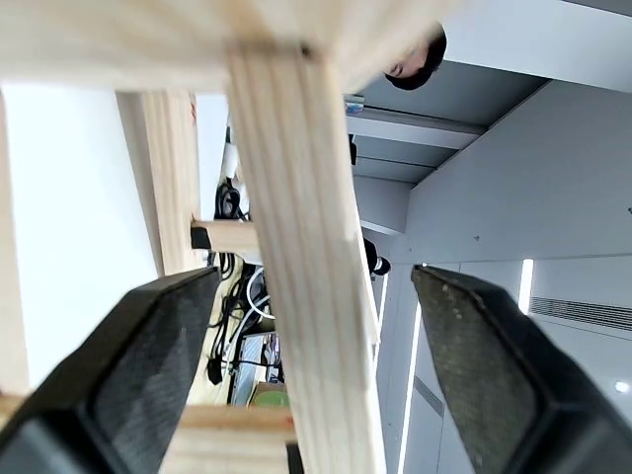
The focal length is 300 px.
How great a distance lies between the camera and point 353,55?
0.084 m

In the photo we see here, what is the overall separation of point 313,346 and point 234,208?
0.357 meters

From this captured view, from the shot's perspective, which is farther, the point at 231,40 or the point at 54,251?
the point at 54,251

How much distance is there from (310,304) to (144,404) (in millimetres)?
46

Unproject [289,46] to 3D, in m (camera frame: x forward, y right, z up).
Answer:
(0.075, -0.006, 0.052)

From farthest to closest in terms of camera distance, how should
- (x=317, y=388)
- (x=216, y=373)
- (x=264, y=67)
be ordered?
(x=216, y=373) → (x=317, y=388) → (x=264, y=67)

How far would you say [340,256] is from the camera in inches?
3.35

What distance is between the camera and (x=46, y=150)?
0.472 feet

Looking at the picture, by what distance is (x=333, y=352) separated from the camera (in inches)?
3.62

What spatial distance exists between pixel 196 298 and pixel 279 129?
52 mm

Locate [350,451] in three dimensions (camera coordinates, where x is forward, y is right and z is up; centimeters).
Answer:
(10.1, 1.2, -6.6)

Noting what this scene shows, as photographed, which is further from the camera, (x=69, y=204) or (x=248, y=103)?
(x=69, y=204)

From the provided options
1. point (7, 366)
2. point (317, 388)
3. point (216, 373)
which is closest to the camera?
point (317, 388)

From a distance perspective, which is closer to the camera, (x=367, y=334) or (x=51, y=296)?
(x=367, y=334)

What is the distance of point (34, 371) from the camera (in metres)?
0.153

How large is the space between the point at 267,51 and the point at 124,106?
16.9 centimetres

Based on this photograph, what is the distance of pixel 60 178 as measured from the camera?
0.154 m

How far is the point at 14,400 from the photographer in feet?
0.454

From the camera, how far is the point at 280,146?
8.0 centimetres

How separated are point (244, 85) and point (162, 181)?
18.3cm

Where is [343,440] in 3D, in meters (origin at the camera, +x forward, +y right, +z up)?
(0.100, 0.009, -0.062)

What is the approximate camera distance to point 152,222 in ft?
0.809

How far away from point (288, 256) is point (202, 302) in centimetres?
3.0
